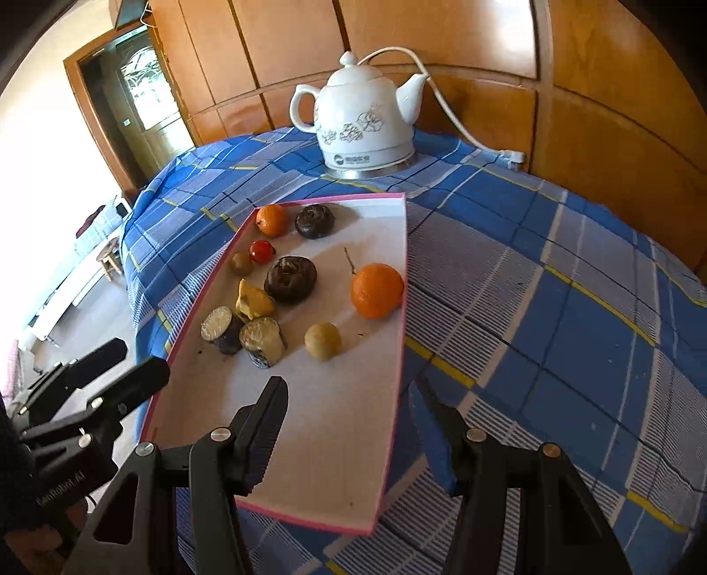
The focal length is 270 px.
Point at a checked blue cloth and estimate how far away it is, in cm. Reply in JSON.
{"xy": [551, 320], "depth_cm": 18.8}
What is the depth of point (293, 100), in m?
0.348
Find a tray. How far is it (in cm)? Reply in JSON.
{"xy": [327, 470], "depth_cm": 15.2}
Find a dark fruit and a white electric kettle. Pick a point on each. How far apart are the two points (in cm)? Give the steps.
Dark fruit: pixel (315, 220), depth ≈ 27.9 cm
White electric kettle: pixel (364, 118), depth ≈ 29.7 cm
Gap in the image plane ≈ 16.8 cm
Depth gap = 29.7 − 27.9 = 1.8 cm
Total distance = √(gap in the image plane² + depth gap²) = √(16.8² + 1.8²) = 16.9 cm
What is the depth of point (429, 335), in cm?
20.2
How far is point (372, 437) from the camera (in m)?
0.161
